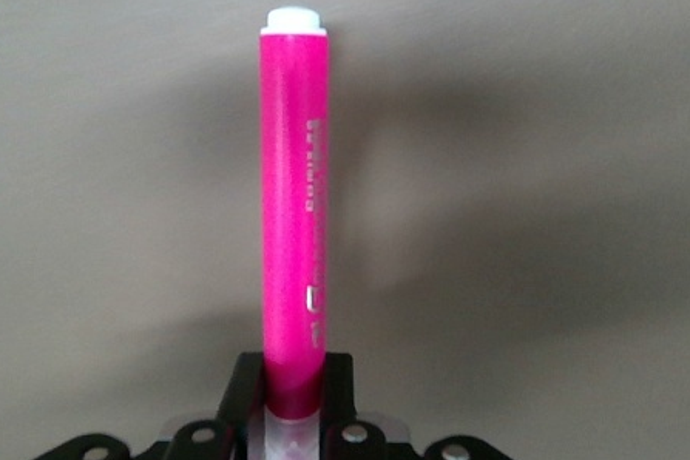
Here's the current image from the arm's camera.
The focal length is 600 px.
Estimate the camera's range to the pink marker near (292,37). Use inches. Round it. ~5in
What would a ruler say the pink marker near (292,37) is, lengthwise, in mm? ~95mm
